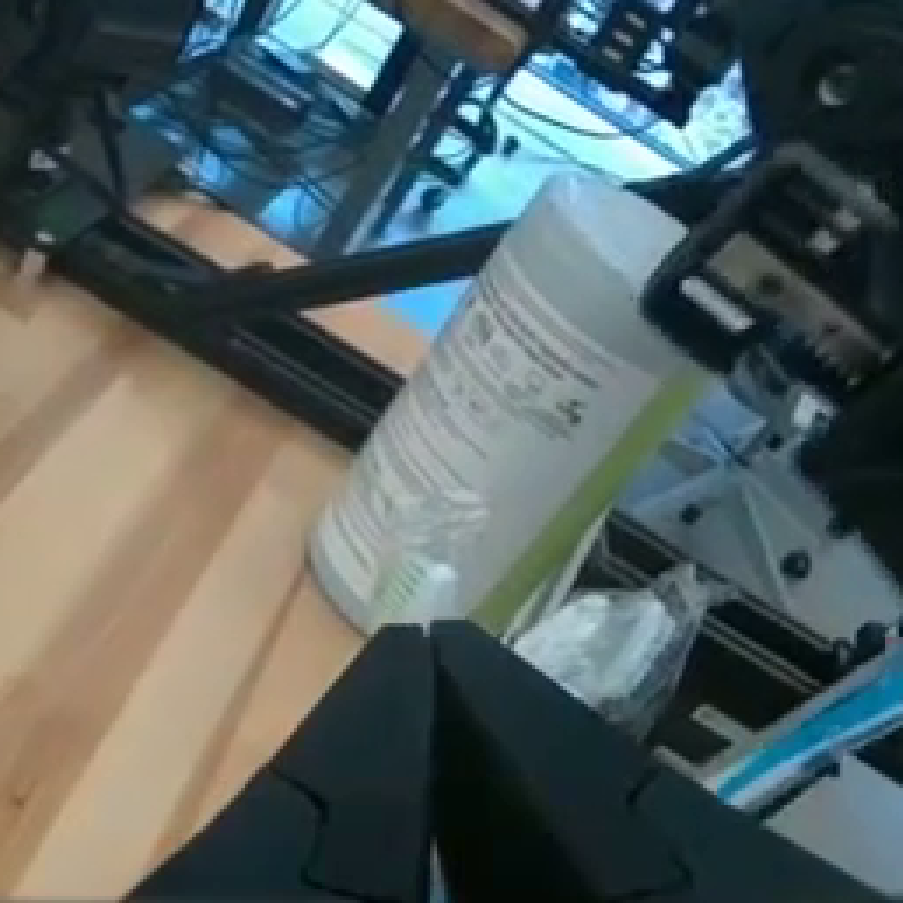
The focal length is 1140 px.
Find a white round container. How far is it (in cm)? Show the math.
Position in the image: (554, 390)
Opposite edges: (425, 361), (617, 490)
Span in the image = √((617 − 425)² + (490 − 361)²) = 231 px
Actual span ≈ 9.8 cm
Distance from the camera = focal length × actual span ÷ span in the image = 1140 × 9.8 ÷ 231 = 48.4 cm
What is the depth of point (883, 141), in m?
0.33
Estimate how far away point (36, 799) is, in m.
0.39
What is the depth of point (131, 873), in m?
0.39
